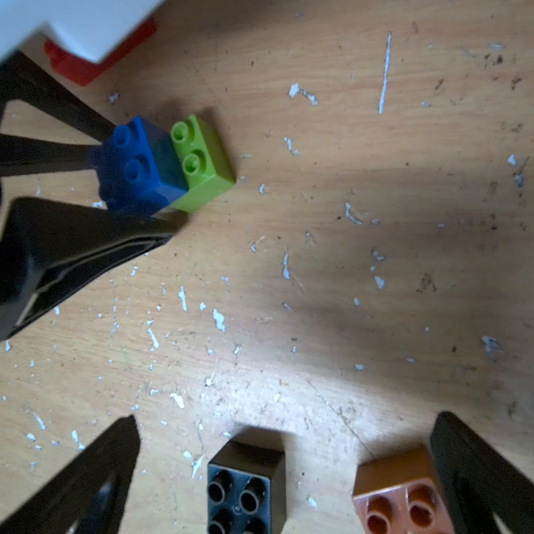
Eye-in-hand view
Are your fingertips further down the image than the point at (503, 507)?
No.
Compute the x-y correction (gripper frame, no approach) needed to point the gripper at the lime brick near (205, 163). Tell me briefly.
Go 0.034 m to the left and 0.060 m up.
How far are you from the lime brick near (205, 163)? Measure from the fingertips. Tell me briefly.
roughly 0.108 m
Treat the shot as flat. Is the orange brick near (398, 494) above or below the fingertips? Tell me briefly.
In the shot, the orange brick near (398, 494) is below the fingertips.
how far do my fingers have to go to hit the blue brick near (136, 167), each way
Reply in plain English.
0.063 m to the left, 0.060 m up and 0.075 m forward to reach the blue brick near (136, 167).
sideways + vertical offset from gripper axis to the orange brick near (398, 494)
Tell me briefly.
Shift it 0.044 m to the right and 0.036 m down.
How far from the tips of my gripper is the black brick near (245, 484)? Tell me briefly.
The black brick near (245, 484) is 0.058 m away.
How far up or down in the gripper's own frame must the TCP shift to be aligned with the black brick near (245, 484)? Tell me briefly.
Move 0.054 m down.
